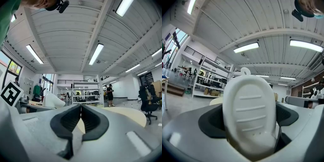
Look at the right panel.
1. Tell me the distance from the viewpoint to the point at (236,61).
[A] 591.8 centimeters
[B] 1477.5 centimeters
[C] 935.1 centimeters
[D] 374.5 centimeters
[D]
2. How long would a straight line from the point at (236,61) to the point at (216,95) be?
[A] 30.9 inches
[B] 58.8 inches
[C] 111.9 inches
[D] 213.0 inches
[C]
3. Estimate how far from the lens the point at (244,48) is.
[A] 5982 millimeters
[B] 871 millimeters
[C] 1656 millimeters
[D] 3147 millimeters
[C]
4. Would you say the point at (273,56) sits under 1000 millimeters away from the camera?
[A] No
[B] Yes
[A]
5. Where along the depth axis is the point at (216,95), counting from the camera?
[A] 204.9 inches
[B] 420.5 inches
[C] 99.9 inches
[C]
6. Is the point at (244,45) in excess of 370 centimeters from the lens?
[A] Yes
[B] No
[B]
